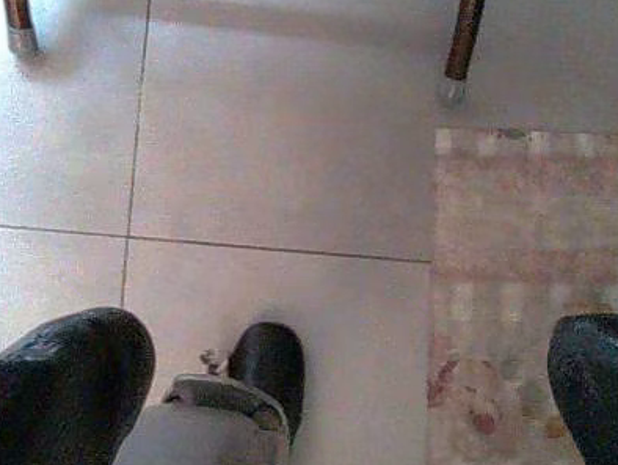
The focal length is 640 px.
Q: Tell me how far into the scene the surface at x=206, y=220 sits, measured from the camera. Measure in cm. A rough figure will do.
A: roughly 61 centimetres
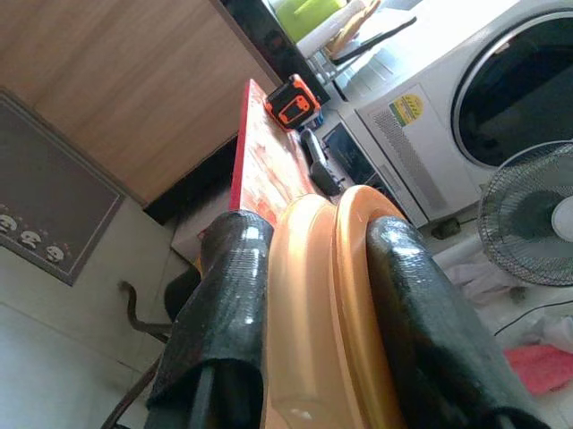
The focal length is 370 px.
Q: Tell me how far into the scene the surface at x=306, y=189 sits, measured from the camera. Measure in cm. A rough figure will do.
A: roughly 65 centimetres
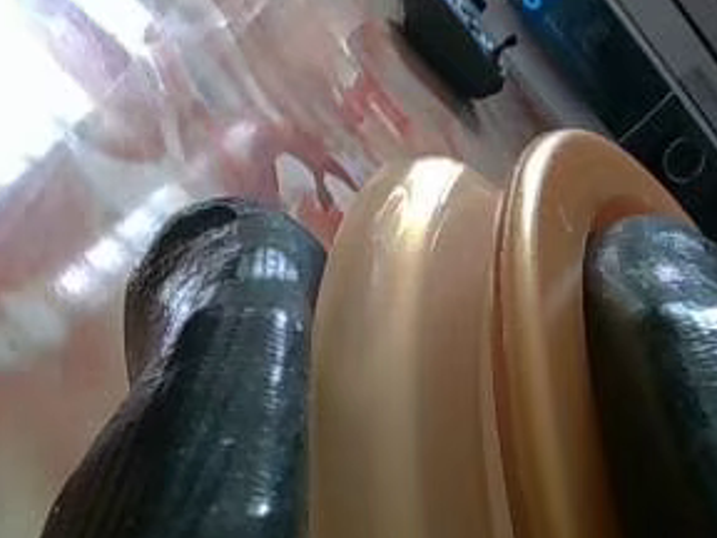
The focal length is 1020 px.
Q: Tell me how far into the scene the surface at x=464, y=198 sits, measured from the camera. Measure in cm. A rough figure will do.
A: roughly 9 centimetres
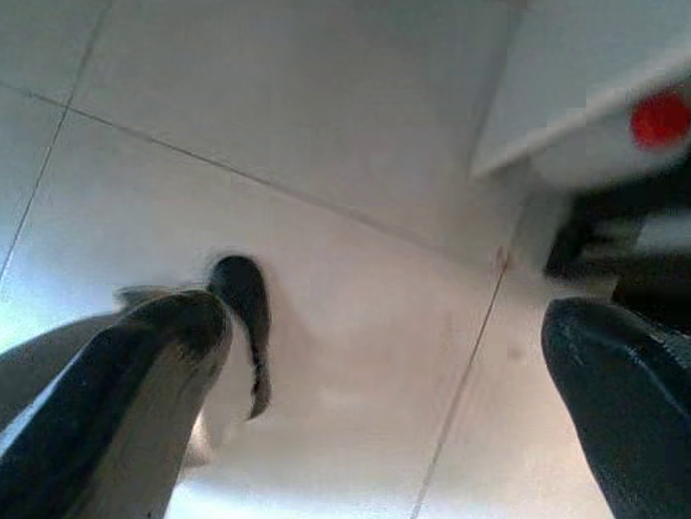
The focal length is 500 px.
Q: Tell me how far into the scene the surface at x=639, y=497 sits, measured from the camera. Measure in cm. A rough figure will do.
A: roughly 7 centimetres
